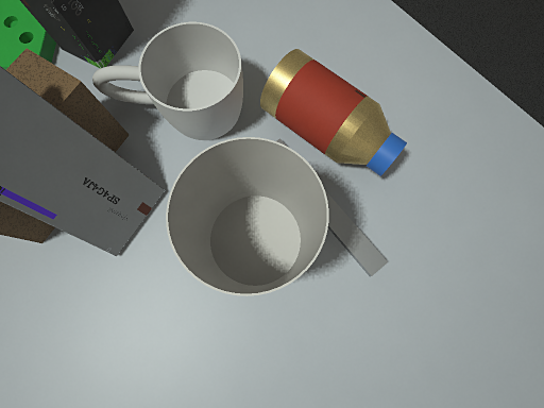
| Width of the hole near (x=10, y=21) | 0.012 m |
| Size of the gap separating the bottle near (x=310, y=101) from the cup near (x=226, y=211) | 0.044 m |
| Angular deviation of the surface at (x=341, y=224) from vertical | 90° |
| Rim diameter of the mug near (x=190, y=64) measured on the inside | 0.067 m |
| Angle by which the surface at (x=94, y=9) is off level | 90° |
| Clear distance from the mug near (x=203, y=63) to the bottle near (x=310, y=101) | 0.014 m |
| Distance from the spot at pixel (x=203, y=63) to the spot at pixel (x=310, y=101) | 0.105 m |
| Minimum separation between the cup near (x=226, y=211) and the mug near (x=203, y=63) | 0.047 m |
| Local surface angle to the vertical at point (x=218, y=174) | 3° |
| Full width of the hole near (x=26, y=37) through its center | 0.012 m |
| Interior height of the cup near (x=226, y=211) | 0.092 m |
